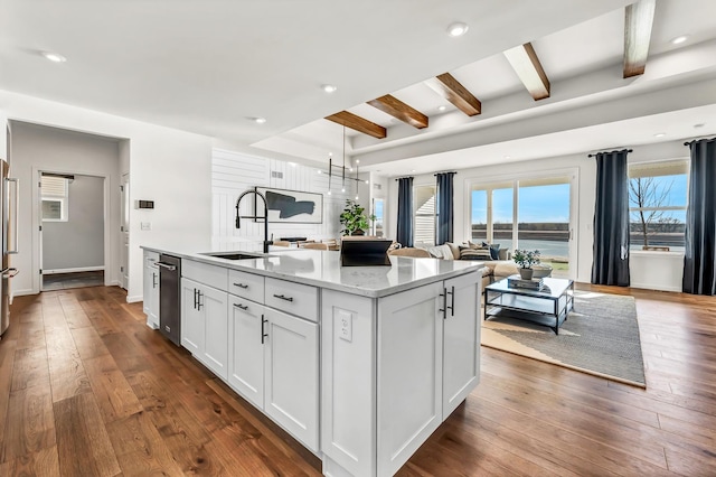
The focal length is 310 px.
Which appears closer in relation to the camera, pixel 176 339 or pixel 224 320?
pixel 224 320

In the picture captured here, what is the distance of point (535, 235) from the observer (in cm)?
698

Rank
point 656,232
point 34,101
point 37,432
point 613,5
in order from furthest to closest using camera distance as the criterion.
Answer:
1. point 656,232
2. point 34,101
3. point 613,5
4. point 37,432

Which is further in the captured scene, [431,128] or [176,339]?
[431,128]

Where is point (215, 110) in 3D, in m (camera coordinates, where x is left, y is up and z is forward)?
(1.86, 1.67, 4.07)

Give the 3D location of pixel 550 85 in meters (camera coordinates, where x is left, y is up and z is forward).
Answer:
(-2.71, 2.15, 4.39)

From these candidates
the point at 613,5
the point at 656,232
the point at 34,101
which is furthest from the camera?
the point at 656,232

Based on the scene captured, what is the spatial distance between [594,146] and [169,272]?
6928 mm

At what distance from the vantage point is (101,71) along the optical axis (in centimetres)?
305

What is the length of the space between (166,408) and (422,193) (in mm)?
7965

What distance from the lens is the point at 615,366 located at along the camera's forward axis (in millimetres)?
2504

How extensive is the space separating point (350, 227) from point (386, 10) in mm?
5975

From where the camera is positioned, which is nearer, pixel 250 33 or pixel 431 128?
pixel 250 33

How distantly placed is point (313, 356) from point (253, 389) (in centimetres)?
65

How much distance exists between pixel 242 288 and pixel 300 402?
0.75 meters

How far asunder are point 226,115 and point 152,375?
3.32 m

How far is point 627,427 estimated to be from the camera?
176 cm

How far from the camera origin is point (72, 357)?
2652 mm

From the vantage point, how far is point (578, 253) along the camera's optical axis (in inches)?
251

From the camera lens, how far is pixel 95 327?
11.2 feet

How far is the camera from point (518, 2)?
212 centimetres

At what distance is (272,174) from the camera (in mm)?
6637

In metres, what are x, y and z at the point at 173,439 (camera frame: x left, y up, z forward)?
(0.98, -1.06, 1.65)
